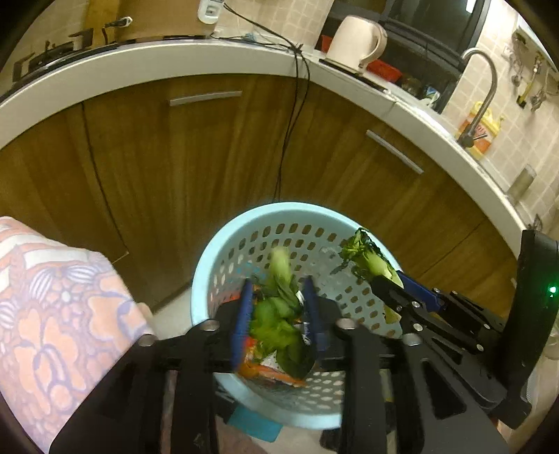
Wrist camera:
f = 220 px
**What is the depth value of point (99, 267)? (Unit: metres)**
Point (99, 267) sits about 0.129 metres away.

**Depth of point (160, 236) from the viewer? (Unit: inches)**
17.5 inches, roughly.

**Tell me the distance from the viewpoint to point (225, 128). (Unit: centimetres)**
Roughly 38.4 centimetres from the viewpoint.

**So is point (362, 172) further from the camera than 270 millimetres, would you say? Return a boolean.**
true

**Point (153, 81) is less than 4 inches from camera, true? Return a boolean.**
false

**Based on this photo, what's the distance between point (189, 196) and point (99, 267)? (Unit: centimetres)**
Roughly 33.5 centimetres.

